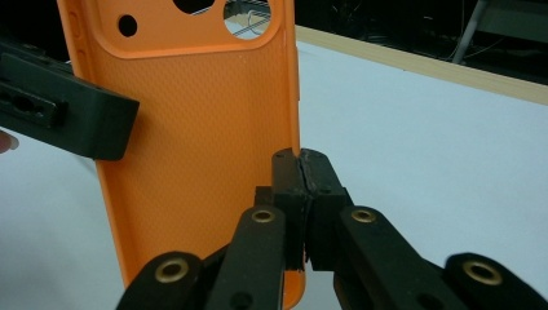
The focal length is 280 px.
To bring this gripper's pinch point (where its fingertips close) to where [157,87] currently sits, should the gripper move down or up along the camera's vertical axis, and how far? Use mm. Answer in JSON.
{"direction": "up", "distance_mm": 29}

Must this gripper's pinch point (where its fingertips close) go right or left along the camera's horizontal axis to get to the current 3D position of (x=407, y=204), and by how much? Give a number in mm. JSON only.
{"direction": "right", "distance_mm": 100}

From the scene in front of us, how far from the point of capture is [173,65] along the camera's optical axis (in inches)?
3.57

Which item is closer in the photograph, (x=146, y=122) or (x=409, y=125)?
(x=146, y=122)

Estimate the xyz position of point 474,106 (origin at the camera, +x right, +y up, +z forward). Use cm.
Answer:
(22.4, 5.3, 31.0)

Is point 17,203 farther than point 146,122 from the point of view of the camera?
Yes

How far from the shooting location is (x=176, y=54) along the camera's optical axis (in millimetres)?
90

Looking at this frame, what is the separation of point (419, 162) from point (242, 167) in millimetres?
213

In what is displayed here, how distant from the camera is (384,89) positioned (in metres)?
0.345

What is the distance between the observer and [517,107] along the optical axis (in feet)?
0.993

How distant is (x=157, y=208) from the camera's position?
0.351ft

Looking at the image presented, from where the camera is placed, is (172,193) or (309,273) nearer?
(172,193)

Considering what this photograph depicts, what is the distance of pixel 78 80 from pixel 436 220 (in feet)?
0.781

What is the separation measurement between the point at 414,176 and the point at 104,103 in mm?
240

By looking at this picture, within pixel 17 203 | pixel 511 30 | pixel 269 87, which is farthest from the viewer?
pixel 511 30

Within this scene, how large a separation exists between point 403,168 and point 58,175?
12.93 inches

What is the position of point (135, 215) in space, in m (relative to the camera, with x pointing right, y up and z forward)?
(-0.053, -0.023, 0.108)

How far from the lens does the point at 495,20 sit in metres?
1.268

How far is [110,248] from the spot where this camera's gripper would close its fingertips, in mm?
181

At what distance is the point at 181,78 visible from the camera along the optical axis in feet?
0.301

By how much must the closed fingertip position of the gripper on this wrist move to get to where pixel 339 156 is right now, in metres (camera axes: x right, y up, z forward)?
(0.054, 0.004, 0.157)

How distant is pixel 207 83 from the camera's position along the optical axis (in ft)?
0.302

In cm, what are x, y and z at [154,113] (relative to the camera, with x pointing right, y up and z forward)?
(-4.1, 1.4, 9.6)

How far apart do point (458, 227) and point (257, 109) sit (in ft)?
0.647

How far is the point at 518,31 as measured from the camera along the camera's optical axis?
49.25 inches

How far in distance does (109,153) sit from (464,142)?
30.0cm

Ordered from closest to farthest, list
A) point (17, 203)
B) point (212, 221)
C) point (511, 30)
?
point (212, 221) → point (17, 203) → point (511, 30)
